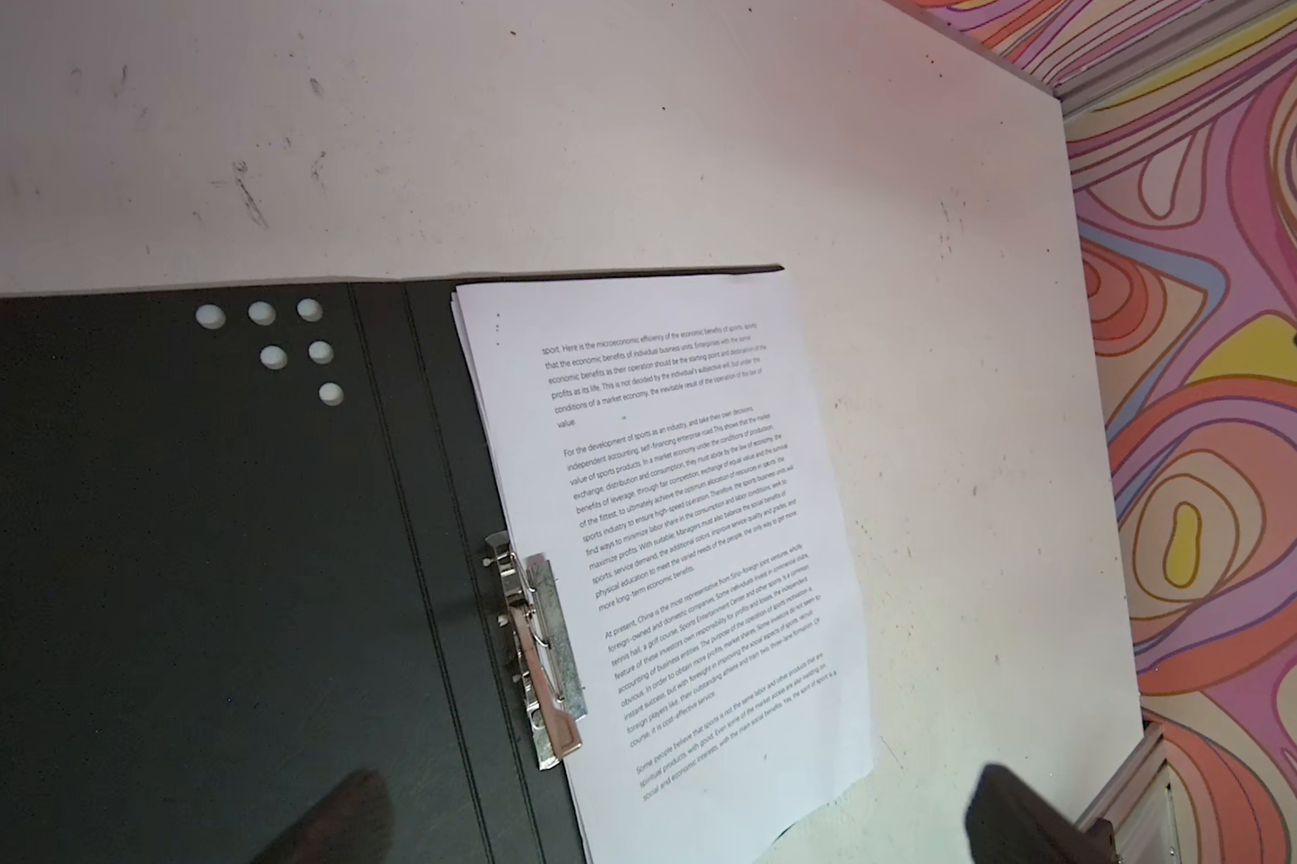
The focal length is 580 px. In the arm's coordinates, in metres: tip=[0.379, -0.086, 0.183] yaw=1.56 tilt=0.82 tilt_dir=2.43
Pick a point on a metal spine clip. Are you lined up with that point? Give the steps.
Metal spine clip: pixel (540, 668)
Where the gripper would land if lowered vertically: (417, 664)
Offset right in the image ≈ 0.049 m
Offset up in the image ≈ -0.005 m
Image right, in the arm's axes = (cos(yaw), sin(yaw)) = (cos(1.56), sin(1.56)) = (0.011, 1.000)
Image up, in the arm's axes = (-sin(yaw), cos(yaw)) = (-1.000, 0.011)
Move = offset right * image right + offset up * image up = 0.049 * (0.011, 1.000) + (-0.005) * (-1.000, 0.011) = (0.006, 0.049) m
New position = tip + move = (0.379, -0.086) + (0.006, 0.049) = (0.385, -0.037) m
Distance to move = sqrt(0.006^2 + 0.049^2) = 0.049 m
Lined up (within 0.02 m)? 0.049 >= 0.02, so no
